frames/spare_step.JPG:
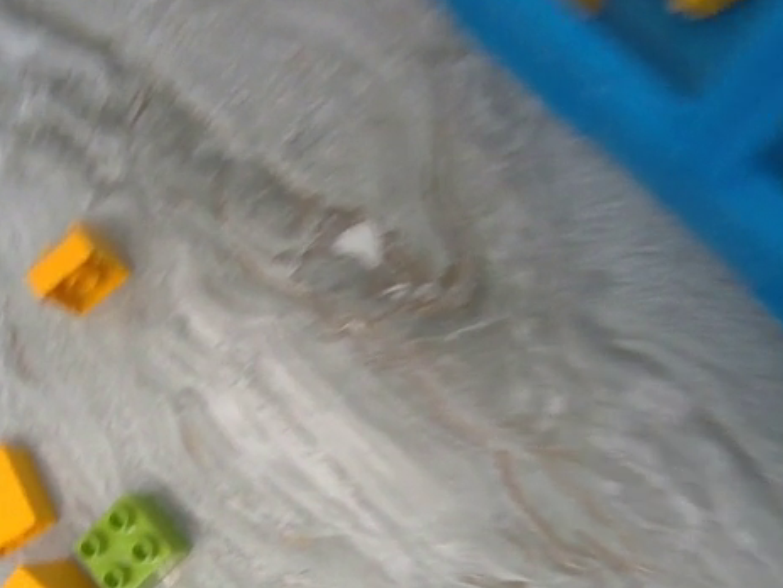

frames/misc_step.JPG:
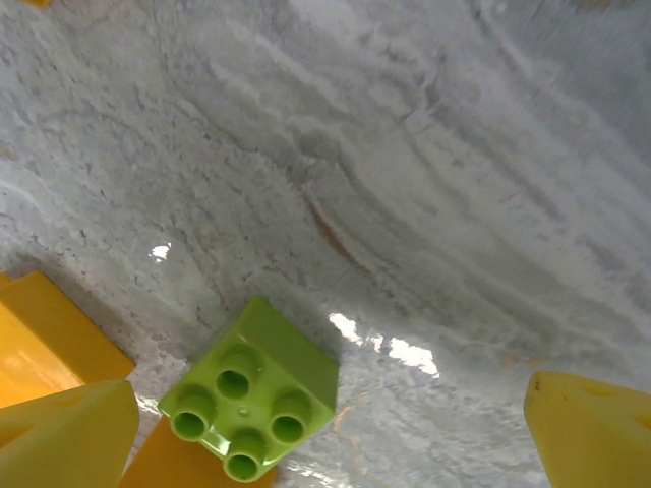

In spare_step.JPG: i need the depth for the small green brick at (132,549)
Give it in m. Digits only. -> 0.258
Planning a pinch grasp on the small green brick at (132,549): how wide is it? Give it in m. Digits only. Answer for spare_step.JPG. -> 0.038
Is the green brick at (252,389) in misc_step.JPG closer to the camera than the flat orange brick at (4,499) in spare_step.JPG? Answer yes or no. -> Yes
